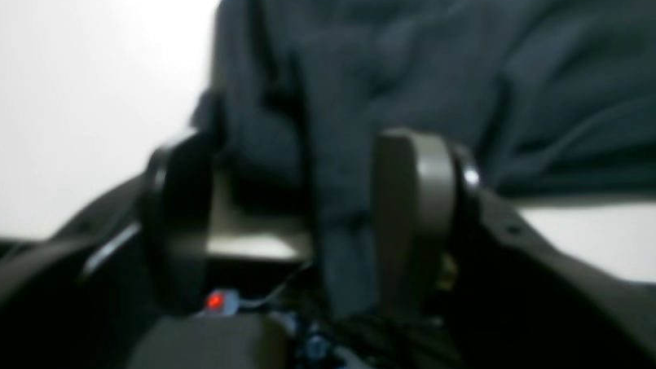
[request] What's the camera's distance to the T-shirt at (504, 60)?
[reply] Looks like 0.177 m.
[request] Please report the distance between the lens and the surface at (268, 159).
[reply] About 0.132 m from the camera.
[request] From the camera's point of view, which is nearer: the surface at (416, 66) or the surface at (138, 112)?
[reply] The surface at (138, 112) is in front.
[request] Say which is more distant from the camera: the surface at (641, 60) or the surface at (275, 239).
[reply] the surface at (641, 60)
